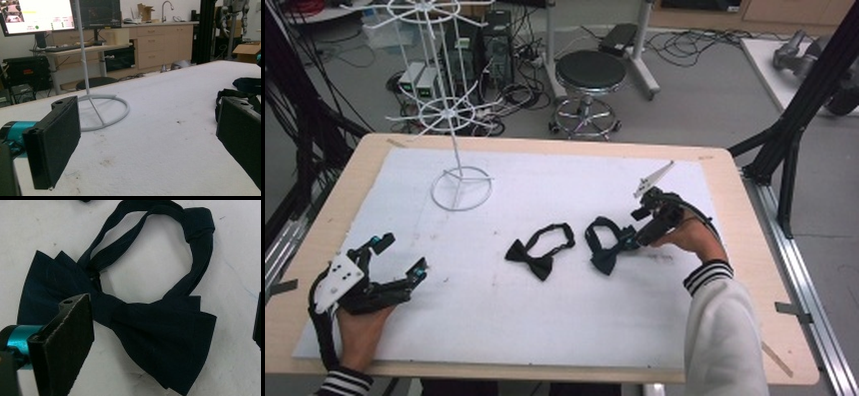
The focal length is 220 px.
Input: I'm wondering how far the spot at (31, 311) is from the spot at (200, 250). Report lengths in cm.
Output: 10.8
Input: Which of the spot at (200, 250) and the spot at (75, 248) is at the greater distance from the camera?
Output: spot at (75, 248)
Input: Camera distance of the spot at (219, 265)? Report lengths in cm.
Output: 13.8
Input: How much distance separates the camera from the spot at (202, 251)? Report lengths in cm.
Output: 13.4
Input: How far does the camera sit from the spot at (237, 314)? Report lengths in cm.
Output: 12.9
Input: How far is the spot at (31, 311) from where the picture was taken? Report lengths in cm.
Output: 13.3
